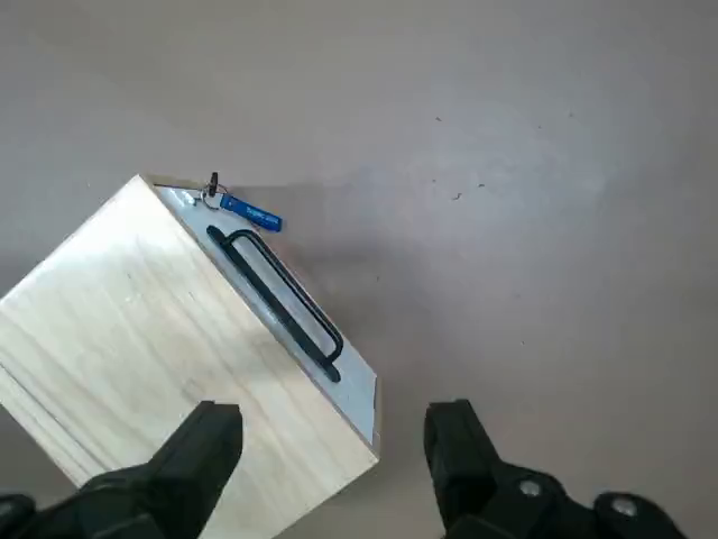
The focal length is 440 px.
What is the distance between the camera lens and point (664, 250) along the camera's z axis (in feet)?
1.85

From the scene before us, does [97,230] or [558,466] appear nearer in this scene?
[97,230]

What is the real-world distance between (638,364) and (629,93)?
35.4 centimetres

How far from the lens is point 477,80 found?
21.66 inches

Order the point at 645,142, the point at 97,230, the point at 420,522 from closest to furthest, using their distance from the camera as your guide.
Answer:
the point at 97,230 → the point at 645,142 → the point at 420,522

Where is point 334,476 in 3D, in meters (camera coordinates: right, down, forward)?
(-0.026, 0.194, 0.413)

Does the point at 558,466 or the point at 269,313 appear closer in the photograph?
the point at 269,313

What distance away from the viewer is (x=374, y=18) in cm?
54.8

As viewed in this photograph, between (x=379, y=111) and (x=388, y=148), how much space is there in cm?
4.9

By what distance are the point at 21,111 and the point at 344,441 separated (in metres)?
0.62

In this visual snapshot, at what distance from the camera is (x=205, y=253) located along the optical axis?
39.5 cm

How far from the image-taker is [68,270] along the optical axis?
0.40 m

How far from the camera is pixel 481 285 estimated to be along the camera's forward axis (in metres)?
0.58

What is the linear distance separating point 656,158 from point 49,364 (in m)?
0.73

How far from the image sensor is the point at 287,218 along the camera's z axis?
1.937 feet

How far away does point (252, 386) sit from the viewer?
406 mm

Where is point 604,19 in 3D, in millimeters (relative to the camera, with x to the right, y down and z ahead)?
(298, -314, 531)
